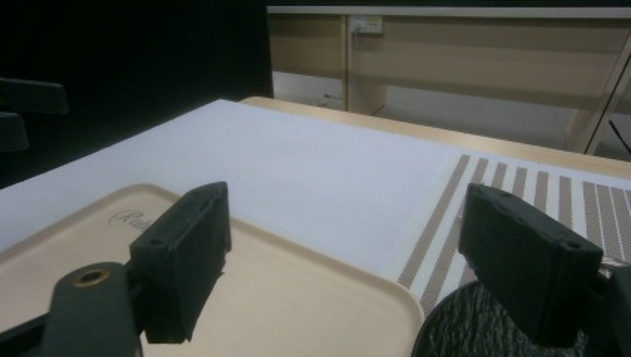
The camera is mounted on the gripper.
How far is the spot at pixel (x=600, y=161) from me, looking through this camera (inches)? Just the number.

16.6

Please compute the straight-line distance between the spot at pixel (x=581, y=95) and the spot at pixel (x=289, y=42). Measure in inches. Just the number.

55.6

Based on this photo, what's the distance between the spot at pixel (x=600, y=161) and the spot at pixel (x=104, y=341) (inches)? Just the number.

21.8

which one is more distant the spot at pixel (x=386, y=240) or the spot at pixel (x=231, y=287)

spot at pixel (x=386, y=240)

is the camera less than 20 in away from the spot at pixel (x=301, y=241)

yes

